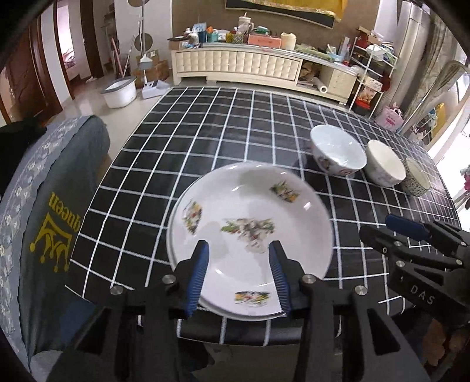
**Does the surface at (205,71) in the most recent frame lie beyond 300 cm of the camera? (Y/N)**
N.

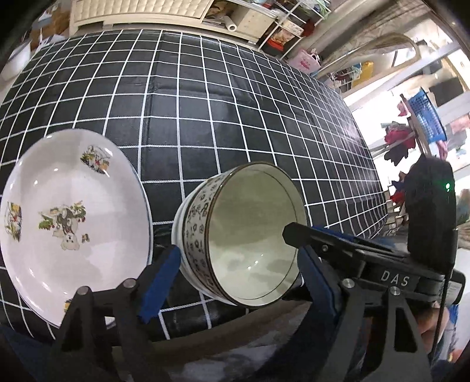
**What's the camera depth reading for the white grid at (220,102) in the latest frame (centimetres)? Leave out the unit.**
26.4

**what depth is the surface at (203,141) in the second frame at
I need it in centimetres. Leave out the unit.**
22.9

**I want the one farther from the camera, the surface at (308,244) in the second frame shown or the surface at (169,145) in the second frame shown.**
surface at (169,145) in the second frame shown

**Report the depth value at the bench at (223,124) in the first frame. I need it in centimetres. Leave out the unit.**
35.5

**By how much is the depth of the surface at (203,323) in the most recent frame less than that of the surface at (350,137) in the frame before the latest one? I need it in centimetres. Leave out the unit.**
12.8

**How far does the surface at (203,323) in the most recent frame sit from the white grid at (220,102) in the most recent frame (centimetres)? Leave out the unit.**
31.1

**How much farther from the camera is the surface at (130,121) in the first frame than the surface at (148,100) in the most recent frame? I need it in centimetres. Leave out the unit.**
85.2

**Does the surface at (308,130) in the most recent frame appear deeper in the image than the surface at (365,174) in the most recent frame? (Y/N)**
N.

